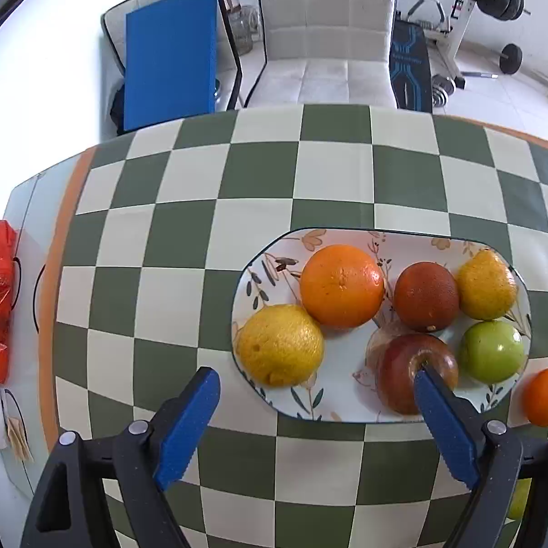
If the green apple were pushed straight toward the lemon, which way would it move from the camera's view, right or left?
=> Left.
Which horizontal direction in the image must a gripper holding the lemon go to deliver it to the green apple, left or right?
=> Right.
